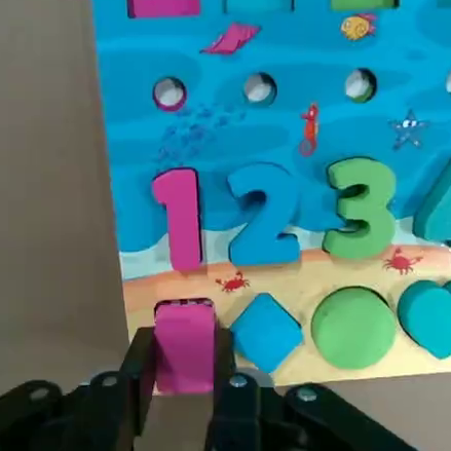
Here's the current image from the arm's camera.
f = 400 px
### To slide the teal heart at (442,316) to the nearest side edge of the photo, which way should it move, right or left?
Right

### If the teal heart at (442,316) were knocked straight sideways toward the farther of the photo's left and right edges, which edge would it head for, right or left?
Left

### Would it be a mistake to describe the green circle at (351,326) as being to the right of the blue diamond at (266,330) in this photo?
No

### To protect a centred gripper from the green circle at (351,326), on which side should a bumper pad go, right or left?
Right

